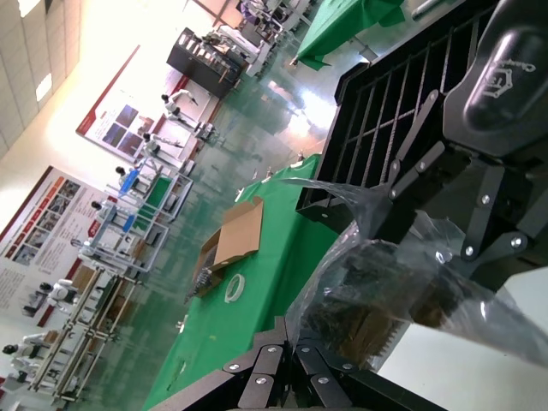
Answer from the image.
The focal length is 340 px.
From the look of it, the surface at 36,378 is 18.3 feet from the camera.
From the look of it, the surface at 177,276 is 15.8 feet from the camera.
From the look of it, the surface at 36,128 is 22.0 feet from the camera.
From the look of it, the surface at 139,142 is 24.2 feet from the camera.
From the look of it, the surface at 145,296 is 18.8 feet from the camera.
From the look of it, the surface at 182,82 is 25.9 feet from the camera.
Looking through the camera, the surface at 49,66 is about 20.6 feet away.
